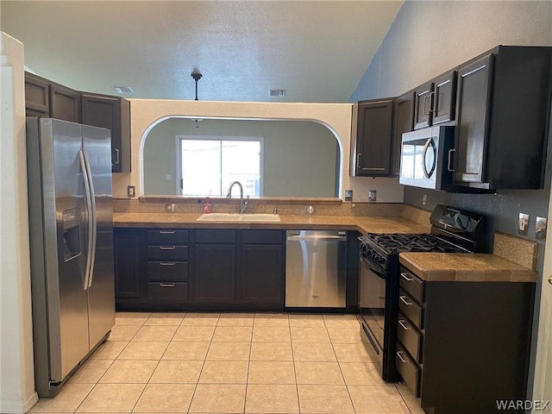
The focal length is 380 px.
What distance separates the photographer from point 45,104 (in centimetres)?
301

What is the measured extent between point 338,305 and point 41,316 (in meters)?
2.42

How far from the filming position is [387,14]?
13.6ft

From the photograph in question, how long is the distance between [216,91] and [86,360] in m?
4.56

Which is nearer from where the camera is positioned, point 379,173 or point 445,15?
point 445,15

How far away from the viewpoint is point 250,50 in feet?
15.8

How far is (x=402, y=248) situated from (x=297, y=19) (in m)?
2.99

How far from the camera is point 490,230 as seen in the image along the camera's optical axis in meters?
2.38

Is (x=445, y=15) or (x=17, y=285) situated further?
(x=445, y=15)

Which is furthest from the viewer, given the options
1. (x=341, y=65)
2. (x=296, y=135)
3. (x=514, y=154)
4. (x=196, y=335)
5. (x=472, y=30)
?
(x=296, y=135)

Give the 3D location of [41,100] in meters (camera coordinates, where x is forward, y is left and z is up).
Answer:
(2.96, 1.83, 0.83)

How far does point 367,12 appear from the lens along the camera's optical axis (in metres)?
4.14

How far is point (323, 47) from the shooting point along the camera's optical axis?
4.73 meters

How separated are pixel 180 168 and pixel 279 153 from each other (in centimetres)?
216

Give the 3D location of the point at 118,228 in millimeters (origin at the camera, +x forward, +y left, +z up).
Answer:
(3512, 1461, -204)

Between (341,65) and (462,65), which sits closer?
(462,65)

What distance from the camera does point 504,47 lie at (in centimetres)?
189

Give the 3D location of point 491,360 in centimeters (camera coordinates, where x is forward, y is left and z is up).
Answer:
(202, -115, -82)

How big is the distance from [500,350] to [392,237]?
1.06 meters

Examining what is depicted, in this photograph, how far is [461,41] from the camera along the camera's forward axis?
9.12 feet

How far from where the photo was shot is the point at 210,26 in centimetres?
432

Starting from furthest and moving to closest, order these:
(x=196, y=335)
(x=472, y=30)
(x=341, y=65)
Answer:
(x=341, y=65), (x=196, y=335), (x=472, y=30)

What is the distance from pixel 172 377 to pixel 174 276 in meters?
1.20
